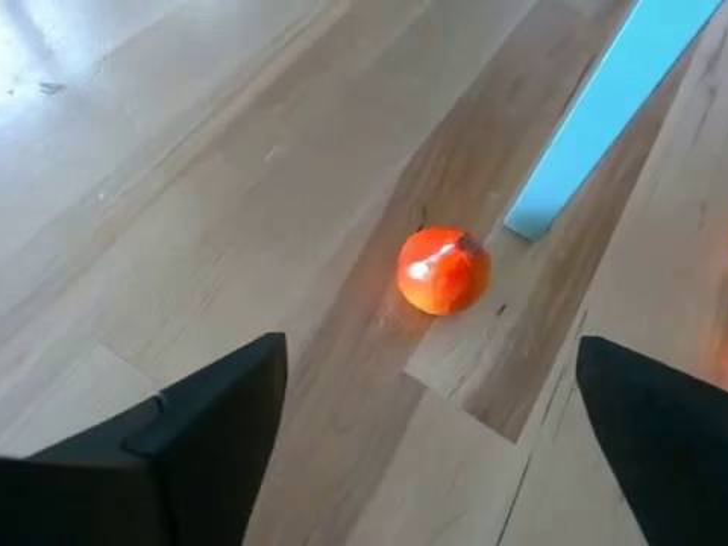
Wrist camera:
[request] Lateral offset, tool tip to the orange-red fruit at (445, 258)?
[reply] 9 mm right.
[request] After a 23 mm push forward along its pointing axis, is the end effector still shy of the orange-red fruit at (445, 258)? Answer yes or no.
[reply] Yes.
